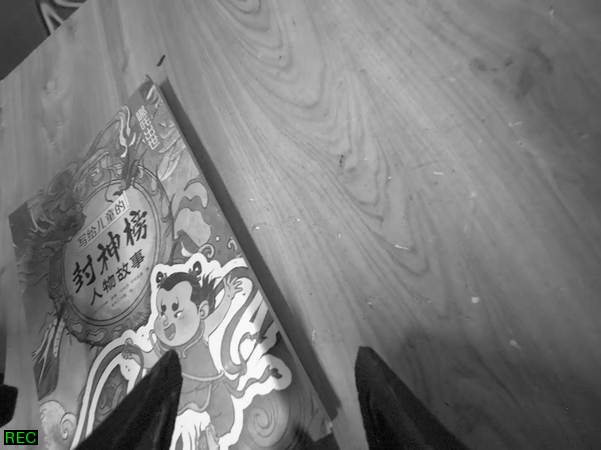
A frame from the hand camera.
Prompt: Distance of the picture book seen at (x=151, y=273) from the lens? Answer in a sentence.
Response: The distance from the camera to the picture book seen at (x=151, y=273) is 0.149 m.

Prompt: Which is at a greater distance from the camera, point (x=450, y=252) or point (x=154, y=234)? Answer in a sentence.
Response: When point (x=450, y=252) and point (x=154, y=234) are compared by camera distance, the farther is point (x=154, y=234).

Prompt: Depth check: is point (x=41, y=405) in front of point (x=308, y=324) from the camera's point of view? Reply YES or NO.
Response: NO.

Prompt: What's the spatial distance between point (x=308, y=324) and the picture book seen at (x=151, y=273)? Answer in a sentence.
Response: The segment joining point (x=308, y=324) and the picture book seen at (x=151, y=273) has a length of 0.100 m.

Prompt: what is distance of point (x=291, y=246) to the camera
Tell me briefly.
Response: Looking through the camera, point (x=291, y=246) is about 0.138 m away.

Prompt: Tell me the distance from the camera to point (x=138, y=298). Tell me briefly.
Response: Point (x=138, y=298) is at a depth of 0.148 m.

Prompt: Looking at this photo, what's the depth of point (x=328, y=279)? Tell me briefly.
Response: The camera's distance to point (x=328, y=279) comes out to 0.130 m.

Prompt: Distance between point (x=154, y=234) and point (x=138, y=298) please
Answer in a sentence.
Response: Measured point to point, point (x=154, y=234) and point (x=138, y=298) are 0.039 m apart.

